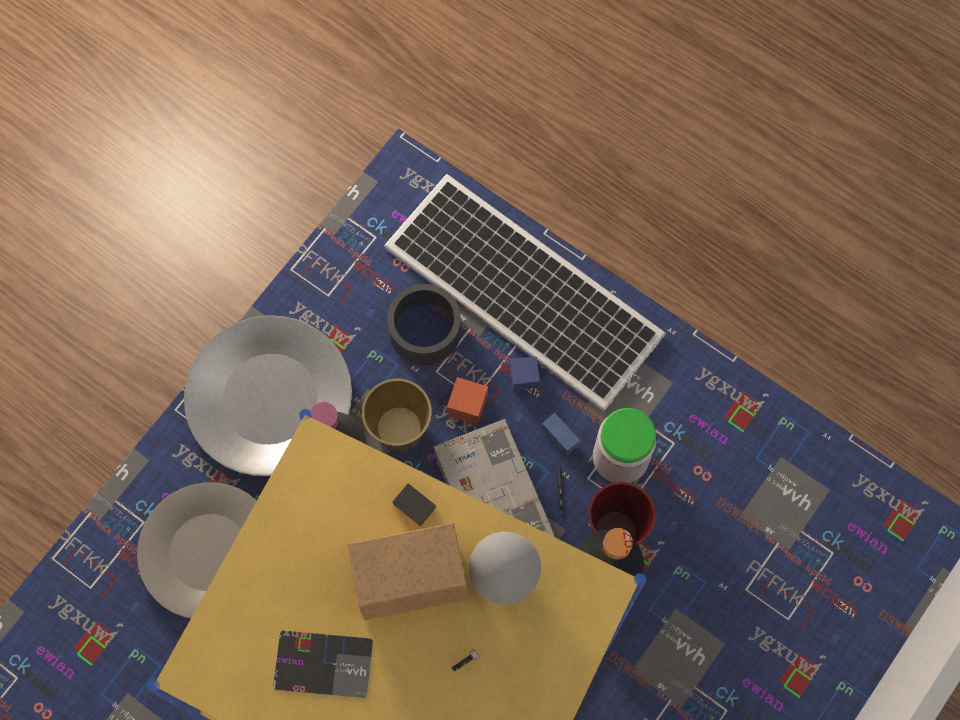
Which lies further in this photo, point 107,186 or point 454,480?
point 107,186

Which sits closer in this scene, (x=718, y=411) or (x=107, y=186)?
(x=718, y=411)

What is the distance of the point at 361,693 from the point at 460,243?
77.6cm

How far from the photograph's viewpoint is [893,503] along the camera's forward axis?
6.575ft

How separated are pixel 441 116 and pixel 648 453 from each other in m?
1.222

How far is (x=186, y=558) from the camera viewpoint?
6.487ft

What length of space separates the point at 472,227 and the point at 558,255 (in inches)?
4.63

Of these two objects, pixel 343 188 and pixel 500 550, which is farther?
pixel 343 188

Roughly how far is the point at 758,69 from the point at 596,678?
1455 mm

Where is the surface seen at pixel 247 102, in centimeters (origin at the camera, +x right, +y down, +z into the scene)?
(-42.8, -47.4, 297.5)

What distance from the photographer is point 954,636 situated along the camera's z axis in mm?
1660

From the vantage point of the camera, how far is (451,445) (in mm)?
1985

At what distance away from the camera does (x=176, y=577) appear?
6.461ft

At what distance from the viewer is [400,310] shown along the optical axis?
2063 millimetres

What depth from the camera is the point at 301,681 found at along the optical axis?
147.3 cm

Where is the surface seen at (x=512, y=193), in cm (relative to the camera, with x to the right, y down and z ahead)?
(5.9, -30.1, 291.9)

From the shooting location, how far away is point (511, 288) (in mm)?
2074
